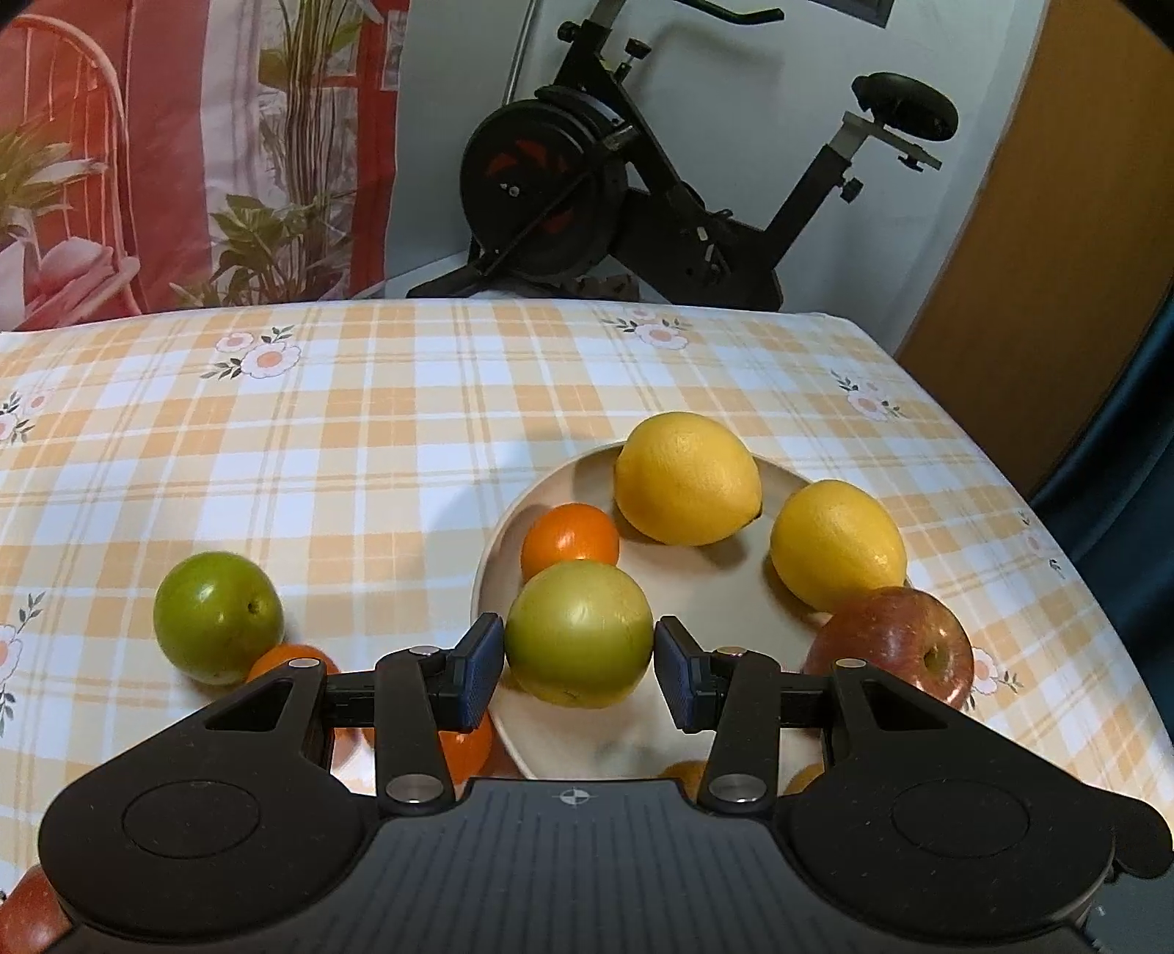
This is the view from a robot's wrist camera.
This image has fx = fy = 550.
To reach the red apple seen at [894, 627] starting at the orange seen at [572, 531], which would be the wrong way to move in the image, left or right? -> left
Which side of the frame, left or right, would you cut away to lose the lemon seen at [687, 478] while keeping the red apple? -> left
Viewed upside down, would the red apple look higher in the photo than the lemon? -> yes
